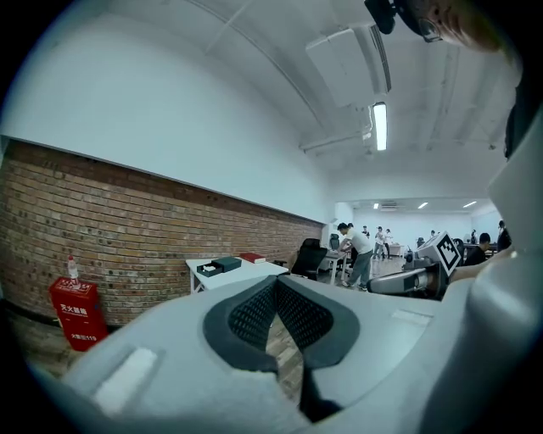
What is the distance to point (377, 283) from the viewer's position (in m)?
0.159

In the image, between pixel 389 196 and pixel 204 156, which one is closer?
pixel 204 156

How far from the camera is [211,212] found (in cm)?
123.7

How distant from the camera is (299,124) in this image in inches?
85.69

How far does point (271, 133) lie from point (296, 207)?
4.103 feet

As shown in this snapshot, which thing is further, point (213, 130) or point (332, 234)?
point (332, 234)

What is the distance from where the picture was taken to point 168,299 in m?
0.853

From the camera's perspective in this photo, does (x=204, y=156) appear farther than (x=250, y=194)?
No

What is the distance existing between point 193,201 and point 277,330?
1619mm

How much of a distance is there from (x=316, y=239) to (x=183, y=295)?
196.1 cm

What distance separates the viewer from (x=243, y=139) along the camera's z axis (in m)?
1.342

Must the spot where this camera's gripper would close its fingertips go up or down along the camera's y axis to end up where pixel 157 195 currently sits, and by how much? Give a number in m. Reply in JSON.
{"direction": "up", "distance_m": 0.219}

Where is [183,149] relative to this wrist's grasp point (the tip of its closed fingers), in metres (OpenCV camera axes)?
(-0.743, -0.604, 0.769)

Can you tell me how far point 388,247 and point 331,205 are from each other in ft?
13.763

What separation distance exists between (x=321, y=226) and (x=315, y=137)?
2338mm

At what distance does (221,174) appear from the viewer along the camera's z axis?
1159 mm

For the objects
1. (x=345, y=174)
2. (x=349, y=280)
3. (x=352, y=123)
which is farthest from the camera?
(x=345, y=174)

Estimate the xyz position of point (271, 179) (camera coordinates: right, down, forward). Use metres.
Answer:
(-0.009, -0.489, 1.696)

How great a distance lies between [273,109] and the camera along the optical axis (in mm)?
1737

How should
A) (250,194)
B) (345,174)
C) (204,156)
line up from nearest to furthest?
(204,156), (250,194), (345,174)

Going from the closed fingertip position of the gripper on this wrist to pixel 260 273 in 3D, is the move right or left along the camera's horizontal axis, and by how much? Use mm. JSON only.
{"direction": "left", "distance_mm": 108}

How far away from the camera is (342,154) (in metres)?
2.913

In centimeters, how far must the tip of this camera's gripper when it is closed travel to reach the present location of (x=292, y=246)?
234.4

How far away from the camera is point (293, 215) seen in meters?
2.369

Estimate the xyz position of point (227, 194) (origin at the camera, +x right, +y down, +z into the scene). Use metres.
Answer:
(-0.436, -0.207, 1.227)

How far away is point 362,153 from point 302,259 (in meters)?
2.978

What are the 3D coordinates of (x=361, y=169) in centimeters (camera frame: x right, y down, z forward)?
(243.2, -126.2, 297.4)
